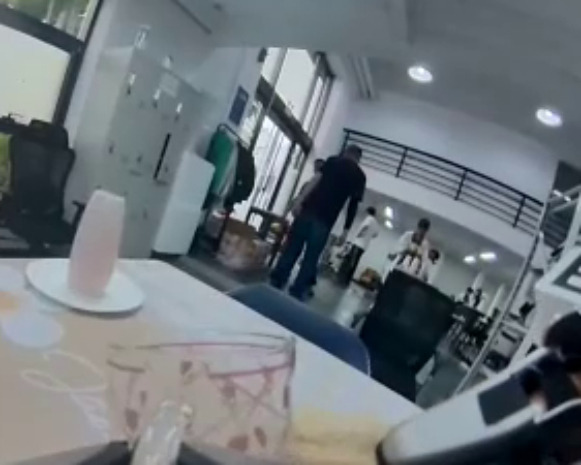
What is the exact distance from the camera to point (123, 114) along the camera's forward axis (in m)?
1.97

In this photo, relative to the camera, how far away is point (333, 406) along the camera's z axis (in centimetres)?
34.0

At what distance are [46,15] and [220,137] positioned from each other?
1.95 meters

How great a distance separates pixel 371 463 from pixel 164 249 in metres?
2.85

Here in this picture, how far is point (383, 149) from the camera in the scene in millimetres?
5388

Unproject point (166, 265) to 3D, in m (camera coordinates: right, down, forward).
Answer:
(-0.240, 0.062, 0.585)

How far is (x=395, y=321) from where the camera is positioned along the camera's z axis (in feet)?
6.78

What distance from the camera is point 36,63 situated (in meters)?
1.75

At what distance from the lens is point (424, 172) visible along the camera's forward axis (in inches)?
205.46

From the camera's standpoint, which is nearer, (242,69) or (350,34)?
(350,34)

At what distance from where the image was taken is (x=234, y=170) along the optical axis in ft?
11.20

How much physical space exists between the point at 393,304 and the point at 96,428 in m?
2.13

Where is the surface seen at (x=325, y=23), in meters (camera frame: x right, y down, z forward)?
(0.418, -1.758, 2.664)

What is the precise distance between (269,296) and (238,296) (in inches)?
2.44

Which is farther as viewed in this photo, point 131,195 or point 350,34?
point 350,34

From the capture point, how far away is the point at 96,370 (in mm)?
195

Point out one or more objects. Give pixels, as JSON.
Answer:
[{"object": "cup", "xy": [203, 389]}]

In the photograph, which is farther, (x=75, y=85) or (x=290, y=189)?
(x=290, y=189)
